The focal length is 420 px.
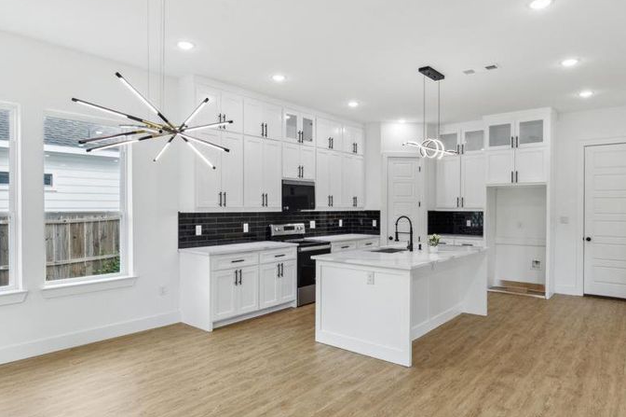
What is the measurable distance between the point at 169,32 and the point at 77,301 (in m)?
2.76

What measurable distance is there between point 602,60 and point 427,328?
131 inches

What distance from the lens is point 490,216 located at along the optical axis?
7174 mm

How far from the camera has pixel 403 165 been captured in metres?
7.53

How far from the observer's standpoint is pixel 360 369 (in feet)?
12.0

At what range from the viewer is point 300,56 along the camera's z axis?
169 inches

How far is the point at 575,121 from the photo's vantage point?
21.7ft

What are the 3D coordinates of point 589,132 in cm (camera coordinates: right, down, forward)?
(428, -118, 651)

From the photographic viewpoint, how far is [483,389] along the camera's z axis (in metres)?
3.30

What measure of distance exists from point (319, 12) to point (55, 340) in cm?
383

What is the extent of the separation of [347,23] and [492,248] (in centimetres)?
517

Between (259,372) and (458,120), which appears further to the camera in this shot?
(458,120)

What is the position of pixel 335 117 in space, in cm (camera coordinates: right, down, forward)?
(38, -153, 703)

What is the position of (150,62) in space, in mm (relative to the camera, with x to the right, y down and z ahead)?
(-1744, -1559, 4508)

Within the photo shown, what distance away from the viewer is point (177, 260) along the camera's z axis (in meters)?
5.09

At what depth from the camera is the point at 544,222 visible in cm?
691

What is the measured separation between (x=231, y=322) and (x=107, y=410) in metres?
2.13

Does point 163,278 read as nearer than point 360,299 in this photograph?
No

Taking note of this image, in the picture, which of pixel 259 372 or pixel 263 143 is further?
pixel 263 143

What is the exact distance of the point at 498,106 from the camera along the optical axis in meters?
6.36

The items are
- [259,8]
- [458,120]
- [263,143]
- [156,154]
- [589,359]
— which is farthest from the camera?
[458,120]

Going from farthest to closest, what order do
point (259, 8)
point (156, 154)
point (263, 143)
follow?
1. point (263, 143)
2. point (156, 154)
3. point (259, 8)

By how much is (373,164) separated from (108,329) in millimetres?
4953
